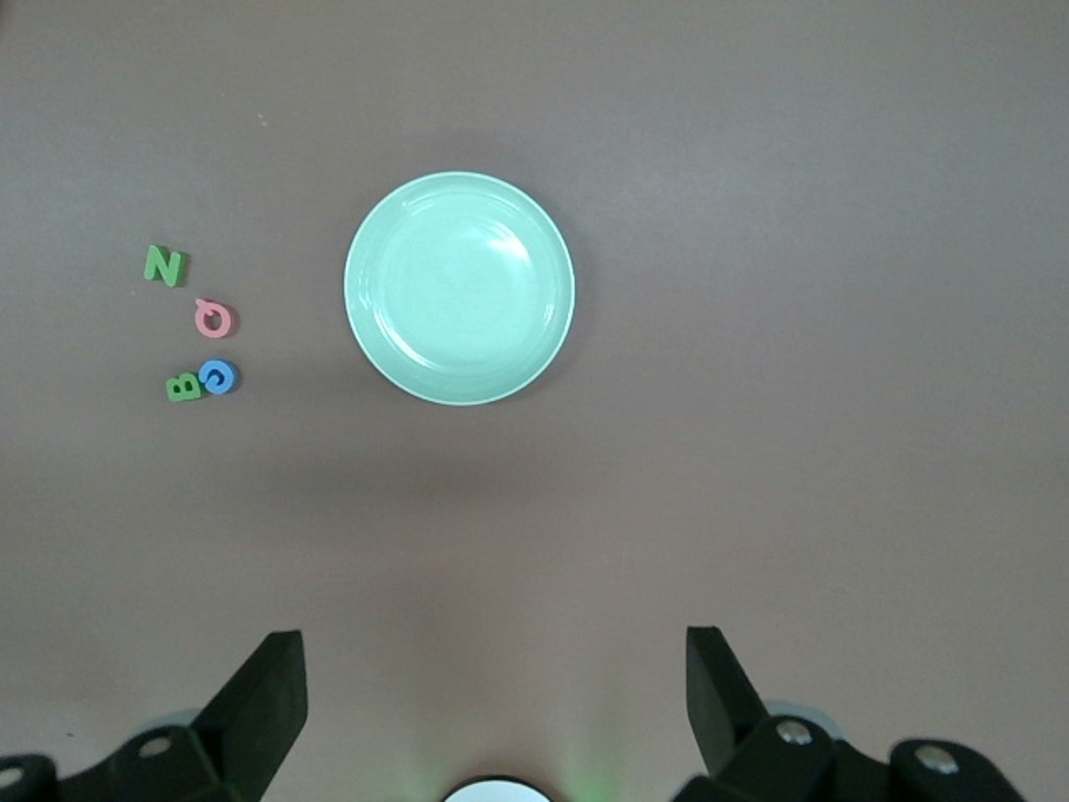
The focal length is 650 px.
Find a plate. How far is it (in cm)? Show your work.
Location: (458, 266)
Edge pixels: (459, 172), (459, 405)
Span in pixels = 405 − 172 = 233 px
Physical span ≈ 19.8 cm
Depth = focal length × physical span / span in pixels = 650 × 19.8 / 233 = 55.2 cm
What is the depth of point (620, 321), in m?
0.582
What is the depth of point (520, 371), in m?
0.579
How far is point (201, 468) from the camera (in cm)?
62.0
